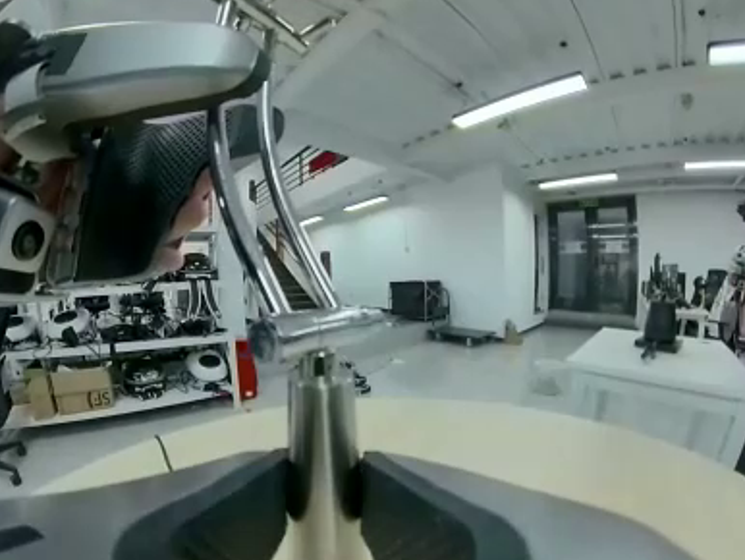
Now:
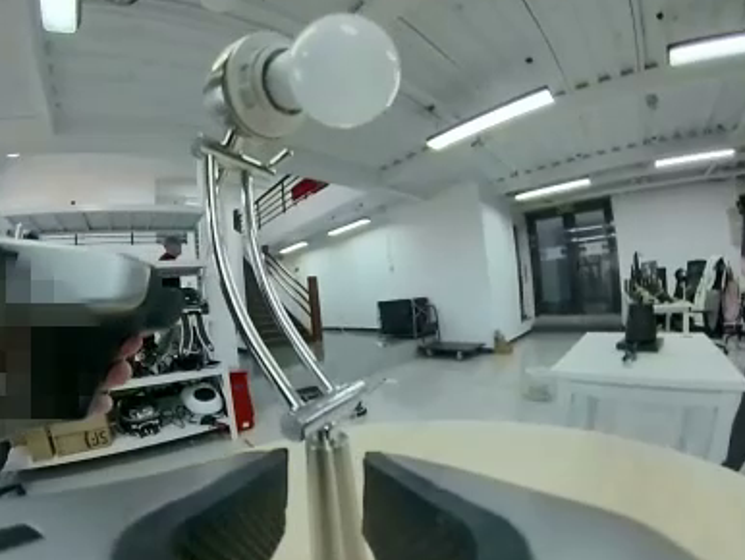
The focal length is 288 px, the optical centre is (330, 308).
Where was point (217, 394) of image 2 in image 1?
[222, 362]
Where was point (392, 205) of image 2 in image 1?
[412, 185]
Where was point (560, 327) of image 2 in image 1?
[573, 323]
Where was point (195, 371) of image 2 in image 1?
[202, 337]
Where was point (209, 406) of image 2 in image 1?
[213, 373]
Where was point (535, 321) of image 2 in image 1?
[548, 315]
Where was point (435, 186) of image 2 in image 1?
[457, 168]
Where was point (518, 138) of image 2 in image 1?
[546, 124]
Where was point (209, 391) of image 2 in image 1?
[214, 357]
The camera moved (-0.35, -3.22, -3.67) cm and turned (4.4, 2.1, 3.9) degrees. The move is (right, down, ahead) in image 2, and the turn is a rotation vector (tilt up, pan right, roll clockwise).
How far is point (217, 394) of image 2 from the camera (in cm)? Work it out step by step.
Same point in image 1: (222, 362)
Lens distortion: small
With the camera's turn undone = (222, 362) rotated by (-4.4, -2.1, -3.9) degrees = (212, 394)
Shift in x = 212 - 217 = -5 px, too small to triangulate
Depth by eye ~ 228.8 cm
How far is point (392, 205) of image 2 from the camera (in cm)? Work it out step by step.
Same point in image 1: (412, 185)
Lens distortion: too large to triangulate
Depth by eye ~ 530.7 cm
